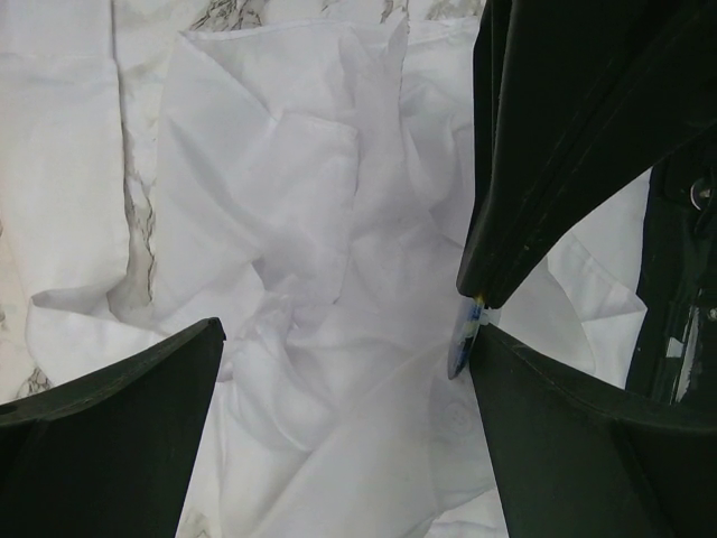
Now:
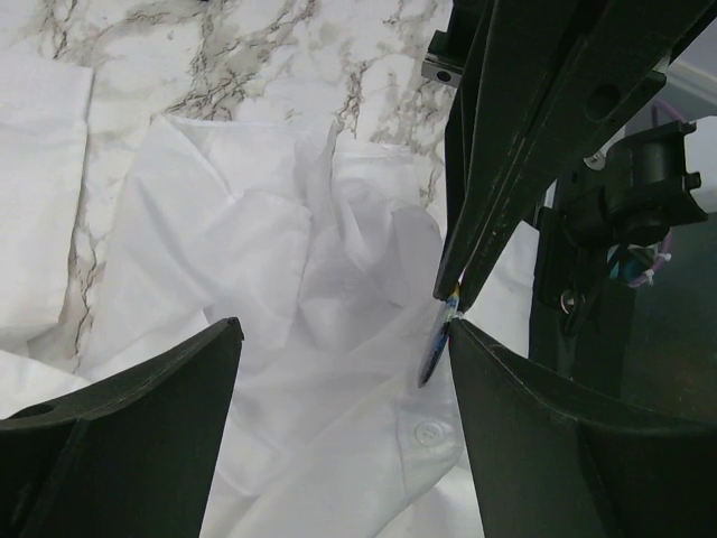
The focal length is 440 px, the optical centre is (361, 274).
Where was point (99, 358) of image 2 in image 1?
[166, 309]
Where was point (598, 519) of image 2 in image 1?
on the gripper
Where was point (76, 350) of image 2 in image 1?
[150, 297]
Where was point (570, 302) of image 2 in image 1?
[705, 194]
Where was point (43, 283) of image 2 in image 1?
[107, 236]
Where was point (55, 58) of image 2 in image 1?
out of view
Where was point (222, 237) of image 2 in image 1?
[264, 167]
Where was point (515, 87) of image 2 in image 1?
moved
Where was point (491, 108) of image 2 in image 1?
moved
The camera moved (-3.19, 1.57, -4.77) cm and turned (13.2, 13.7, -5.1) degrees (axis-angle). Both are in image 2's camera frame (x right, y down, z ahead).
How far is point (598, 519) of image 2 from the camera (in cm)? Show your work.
Match in image 1: it moves with the camera, so can't triangulate
Estimated depth ≈ 6.1 cm
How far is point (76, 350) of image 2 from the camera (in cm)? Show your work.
Match in image 1: (150, 297)
Lens distortion: small
Without the rotation = (150, 297) rotated by (-13.2, -13.7, 5.1) degrees = (-18, 387)
Shift in x = -18 − 76 = -94 px
Pixels from centre = -18 − 361 = -379 px
Depth = (focal length × move right − pixels from centre × move ahead) / shift = (440 × (-3.19) − (-379) × (-4.77)) / (-94) = (-1403.6 − 1807.83) / (-94) = -3211.43 / (-94) = 34.2 cm
